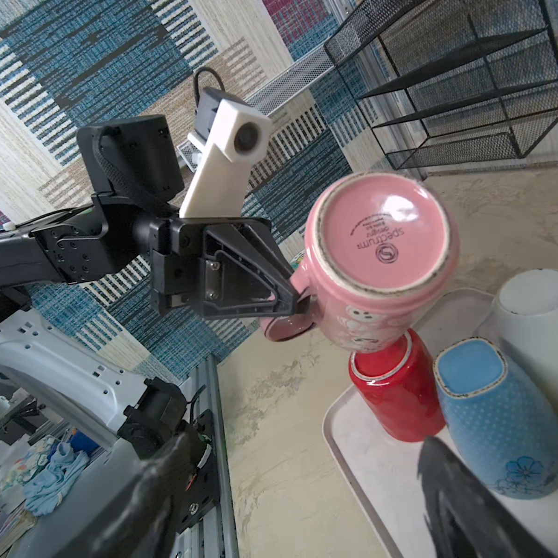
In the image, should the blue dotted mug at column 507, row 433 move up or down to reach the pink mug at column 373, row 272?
Up
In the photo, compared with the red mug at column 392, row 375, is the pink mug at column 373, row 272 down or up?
Up
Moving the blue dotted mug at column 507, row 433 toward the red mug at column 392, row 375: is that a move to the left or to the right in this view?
Left
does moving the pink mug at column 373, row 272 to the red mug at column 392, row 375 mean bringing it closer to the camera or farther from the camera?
Farther
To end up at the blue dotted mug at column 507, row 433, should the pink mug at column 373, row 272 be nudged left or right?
Right
